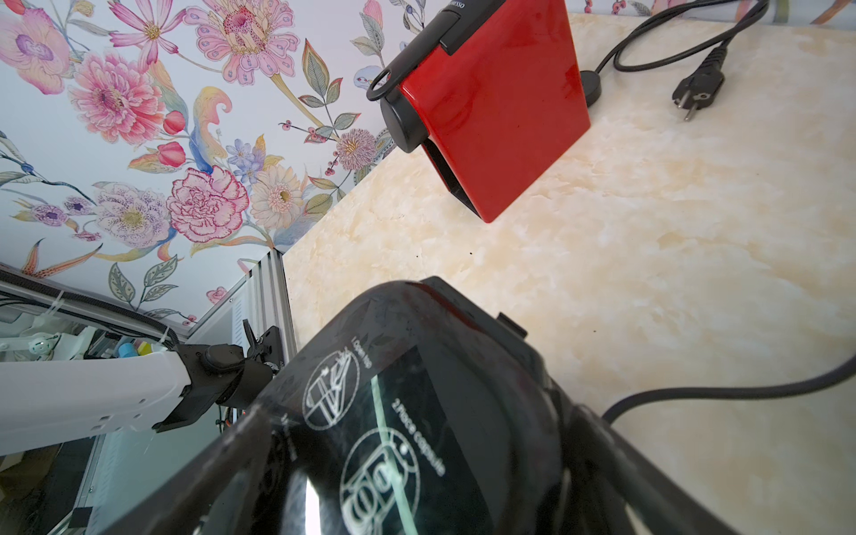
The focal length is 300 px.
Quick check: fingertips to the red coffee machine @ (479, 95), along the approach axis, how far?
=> About 285 millimeters.
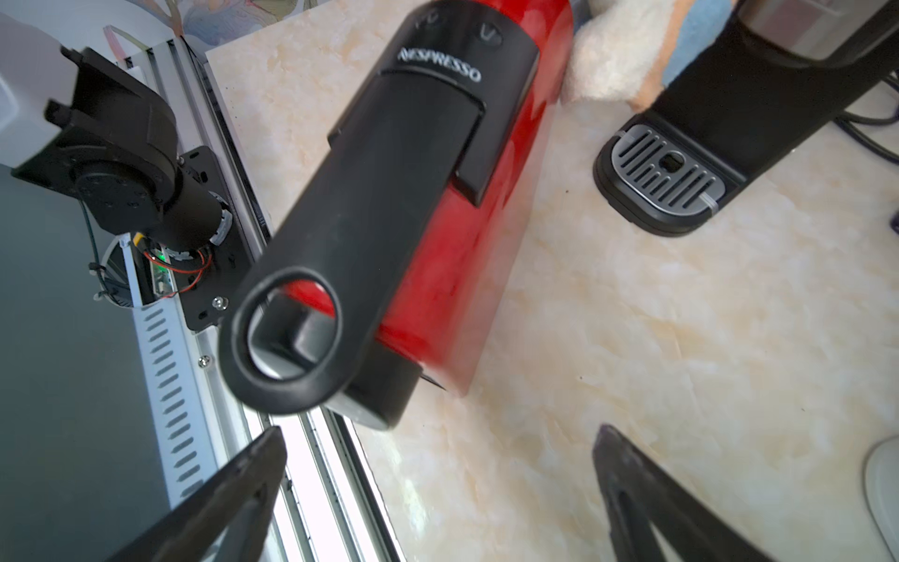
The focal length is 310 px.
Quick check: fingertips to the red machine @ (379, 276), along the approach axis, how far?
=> About 16 millimeters.
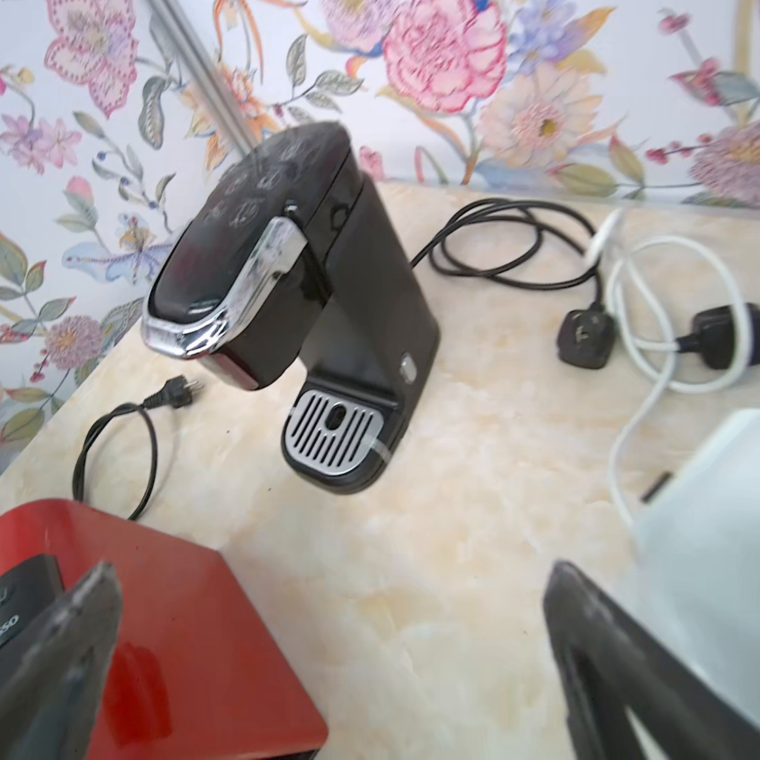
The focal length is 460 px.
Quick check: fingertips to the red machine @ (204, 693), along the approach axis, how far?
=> About 87 millimeters.
